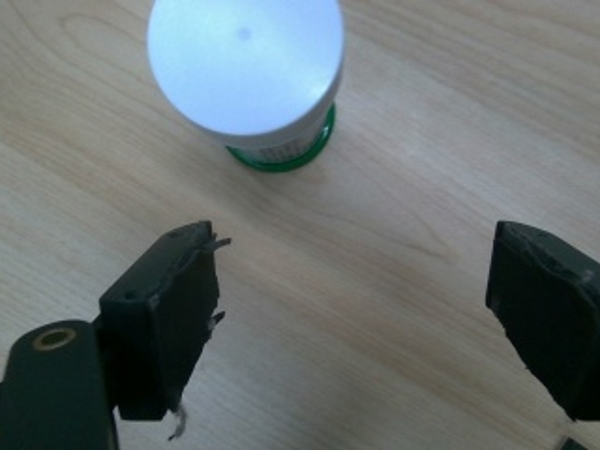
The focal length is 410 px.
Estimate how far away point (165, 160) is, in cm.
13.6
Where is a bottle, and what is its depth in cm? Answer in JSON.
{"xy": [244, 60], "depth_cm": 8.1}
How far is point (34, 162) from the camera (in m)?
0.137
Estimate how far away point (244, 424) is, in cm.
13.5
